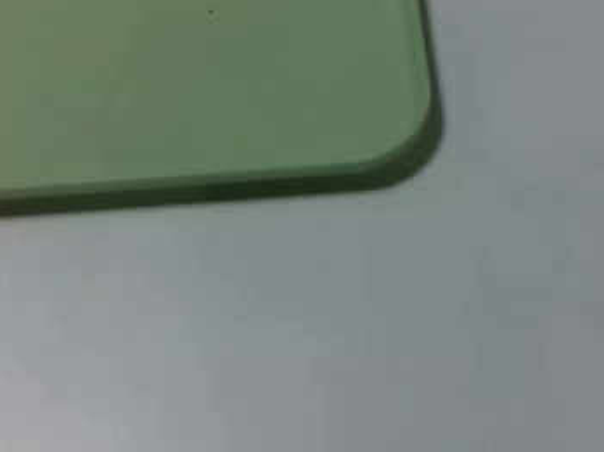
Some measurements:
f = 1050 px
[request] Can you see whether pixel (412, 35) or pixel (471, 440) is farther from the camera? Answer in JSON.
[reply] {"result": "pixel (412, 35)"}
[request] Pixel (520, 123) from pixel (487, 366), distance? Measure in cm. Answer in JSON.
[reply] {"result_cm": 10.2}
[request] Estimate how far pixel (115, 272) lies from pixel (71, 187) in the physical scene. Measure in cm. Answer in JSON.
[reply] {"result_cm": 3.5}
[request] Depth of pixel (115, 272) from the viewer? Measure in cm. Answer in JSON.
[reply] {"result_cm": 38.4}
